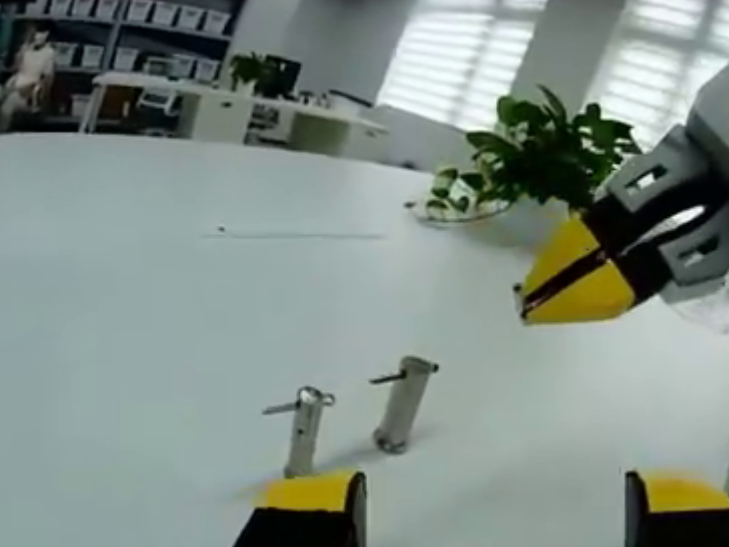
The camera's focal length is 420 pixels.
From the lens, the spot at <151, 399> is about 246 mm away.
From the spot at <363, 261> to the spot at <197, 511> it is 403 mm.
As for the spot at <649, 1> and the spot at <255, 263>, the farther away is the spot at <649, 1>.
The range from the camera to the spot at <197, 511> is 185 mm.
